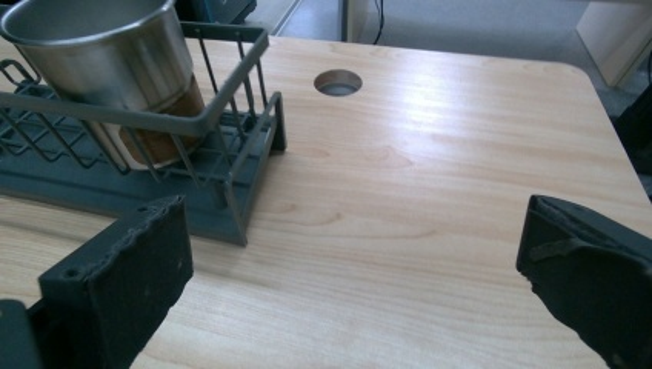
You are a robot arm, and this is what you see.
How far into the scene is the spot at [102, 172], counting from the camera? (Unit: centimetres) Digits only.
23.9
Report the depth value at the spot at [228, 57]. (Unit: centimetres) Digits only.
38.5
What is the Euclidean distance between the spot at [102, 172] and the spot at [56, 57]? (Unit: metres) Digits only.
0.116
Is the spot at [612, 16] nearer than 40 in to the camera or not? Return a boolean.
False
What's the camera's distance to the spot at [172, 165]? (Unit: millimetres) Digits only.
210
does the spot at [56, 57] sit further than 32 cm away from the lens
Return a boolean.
False
